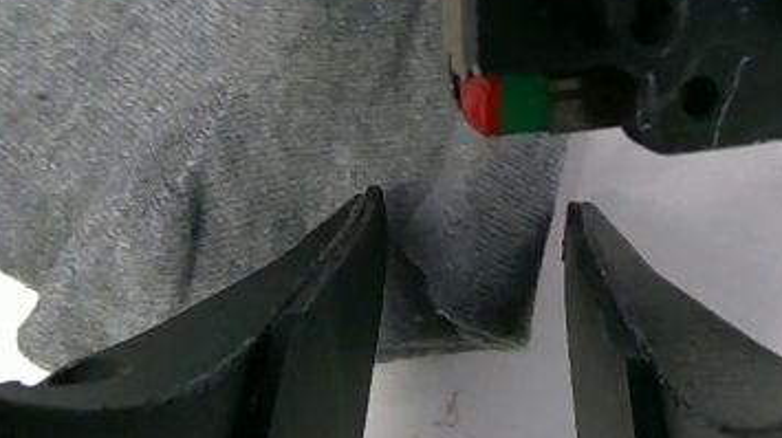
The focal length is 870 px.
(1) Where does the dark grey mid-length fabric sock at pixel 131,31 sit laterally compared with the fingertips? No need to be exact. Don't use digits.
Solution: left by sixty-four millimetres
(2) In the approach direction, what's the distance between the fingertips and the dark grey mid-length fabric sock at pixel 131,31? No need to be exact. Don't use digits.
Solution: thirty millimetres
